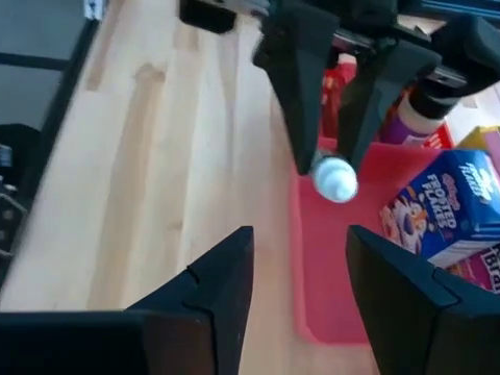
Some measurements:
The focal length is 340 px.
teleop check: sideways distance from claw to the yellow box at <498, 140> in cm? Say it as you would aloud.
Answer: Right eighteen centimetres
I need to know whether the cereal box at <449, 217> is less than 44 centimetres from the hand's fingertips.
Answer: Yes
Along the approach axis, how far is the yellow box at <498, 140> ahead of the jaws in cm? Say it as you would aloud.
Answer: Eighteen centimetres
